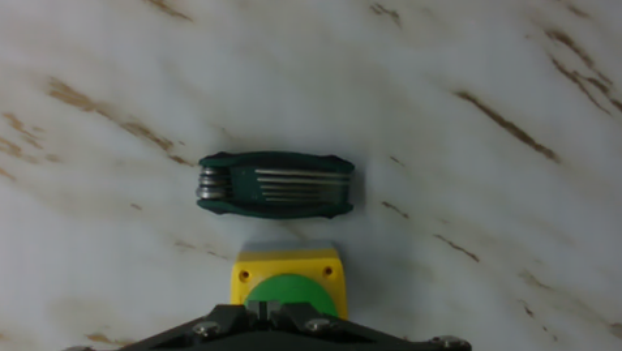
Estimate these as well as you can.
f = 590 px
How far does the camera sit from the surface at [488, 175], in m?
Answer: roughly 0.446 metres
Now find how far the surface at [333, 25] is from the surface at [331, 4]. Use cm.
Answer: roughly 1.5 centimetres
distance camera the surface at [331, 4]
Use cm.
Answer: roughly 43.0 centimetres
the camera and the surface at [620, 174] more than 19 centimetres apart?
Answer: yes
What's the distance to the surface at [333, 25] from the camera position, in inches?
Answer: roughly 17.0 inches
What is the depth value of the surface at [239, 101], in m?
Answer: roughly 0.431 metres
